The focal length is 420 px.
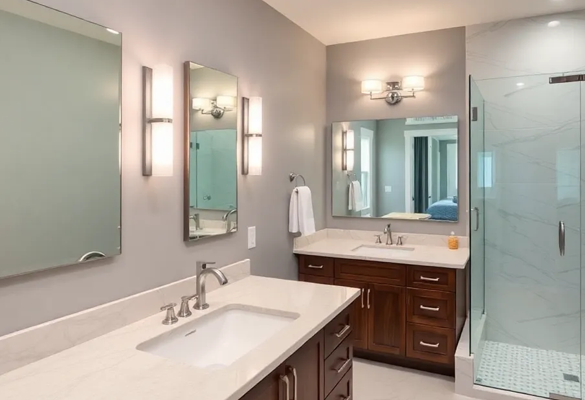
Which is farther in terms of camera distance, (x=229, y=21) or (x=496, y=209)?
(x=496, y=209)

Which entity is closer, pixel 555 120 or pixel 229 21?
pixel 229 21

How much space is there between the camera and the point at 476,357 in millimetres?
2770

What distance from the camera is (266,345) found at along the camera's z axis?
1.48 metres

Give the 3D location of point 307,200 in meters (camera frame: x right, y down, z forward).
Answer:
(0.11, 0.01, 3.10)

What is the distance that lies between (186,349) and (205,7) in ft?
5.65

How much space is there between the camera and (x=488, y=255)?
125 inches

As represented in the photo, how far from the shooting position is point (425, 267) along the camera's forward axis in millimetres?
2864

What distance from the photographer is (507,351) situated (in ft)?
10.2

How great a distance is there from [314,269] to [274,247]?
0.46m

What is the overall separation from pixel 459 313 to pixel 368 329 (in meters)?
0.66

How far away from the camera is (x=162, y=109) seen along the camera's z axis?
75.1 inches

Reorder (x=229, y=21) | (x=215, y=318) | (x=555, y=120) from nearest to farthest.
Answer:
(x=215, y=318)
(x=229, y=21)
(x=555, y=120)

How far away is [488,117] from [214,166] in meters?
2.13

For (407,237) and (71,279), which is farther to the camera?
(407,237)

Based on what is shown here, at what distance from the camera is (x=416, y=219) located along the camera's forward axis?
3474 millimetres

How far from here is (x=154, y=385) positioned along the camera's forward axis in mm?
1247

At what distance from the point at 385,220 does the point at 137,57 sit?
7.89 feet

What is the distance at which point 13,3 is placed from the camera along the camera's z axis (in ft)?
4.63

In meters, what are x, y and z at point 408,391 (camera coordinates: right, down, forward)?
(0.76, 1.26, 2.76)

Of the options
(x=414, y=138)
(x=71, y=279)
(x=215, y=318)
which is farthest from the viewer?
(x=414, y=138)

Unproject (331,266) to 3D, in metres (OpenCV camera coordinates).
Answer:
(0.30, 0.50, 3.18)

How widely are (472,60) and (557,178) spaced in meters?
1.11
